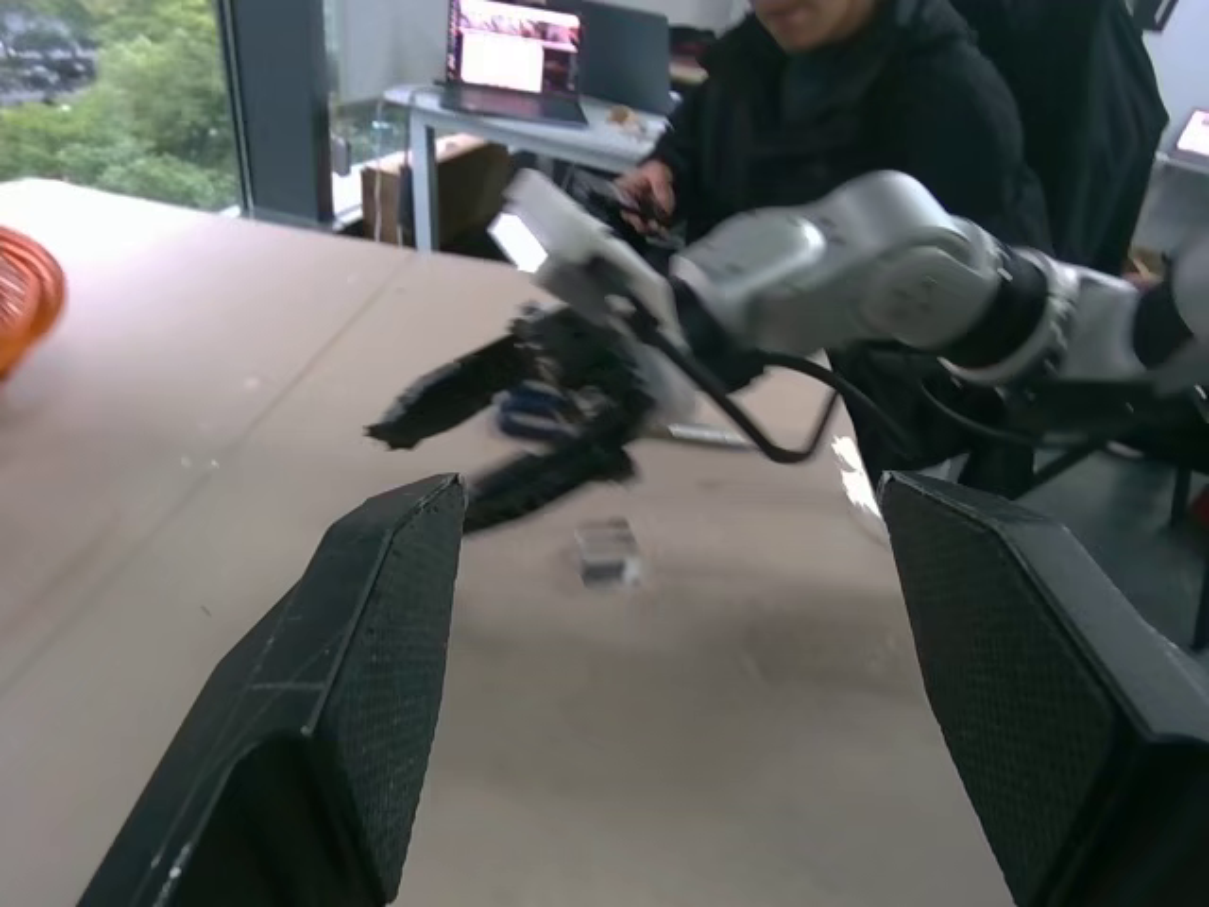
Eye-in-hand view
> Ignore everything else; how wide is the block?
0.030 metres
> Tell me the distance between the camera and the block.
0.358 metres
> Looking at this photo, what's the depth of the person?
0.855 metres
